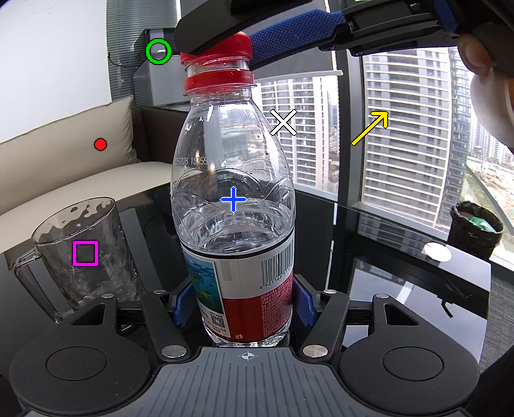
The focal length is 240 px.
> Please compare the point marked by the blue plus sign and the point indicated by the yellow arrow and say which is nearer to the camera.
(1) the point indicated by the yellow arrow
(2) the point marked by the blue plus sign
(2) the point marked by the blue plus sign
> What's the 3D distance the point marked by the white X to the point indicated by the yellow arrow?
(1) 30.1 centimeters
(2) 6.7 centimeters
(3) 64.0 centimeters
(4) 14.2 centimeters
(3) 64.0 centimeters
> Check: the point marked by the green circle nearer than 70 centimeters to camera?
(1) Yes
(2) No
(2) No
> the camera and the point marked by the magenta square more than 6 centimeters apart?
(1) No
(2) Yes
(2) Yes
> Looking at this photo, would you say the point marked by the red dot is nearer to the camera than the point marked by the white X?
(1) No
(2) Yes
(2) Yes
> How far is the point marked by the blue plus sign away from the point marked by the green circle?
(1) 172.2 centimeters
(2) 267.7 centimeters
(1) 172.2 centimeters
